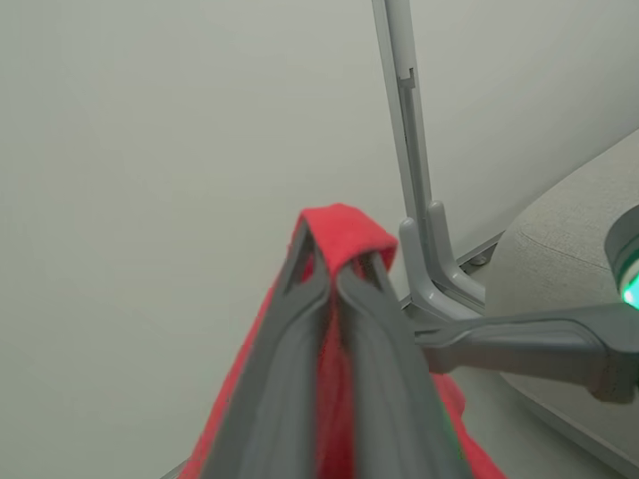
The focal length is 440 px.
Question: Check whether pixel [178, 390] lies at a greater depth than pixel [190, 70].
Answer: Yes.

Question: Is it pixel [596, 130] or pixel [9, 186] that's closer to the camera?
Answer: pixel [9, 186]

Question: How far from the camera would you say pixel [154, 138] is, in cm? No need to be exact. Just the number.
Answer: 53

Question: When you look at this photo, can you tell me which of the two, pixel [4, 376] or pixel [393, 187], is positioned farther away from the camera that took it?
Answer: pixel [393, 187]

